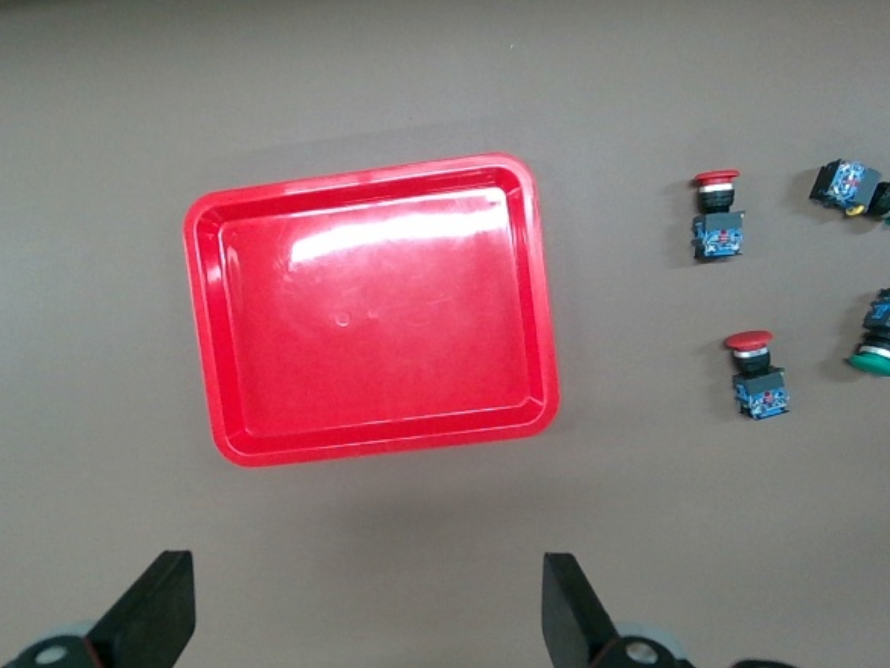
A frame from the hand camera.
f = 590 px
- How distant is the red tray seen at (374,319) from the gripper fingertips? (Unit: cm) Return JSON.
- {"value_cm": 42.0}
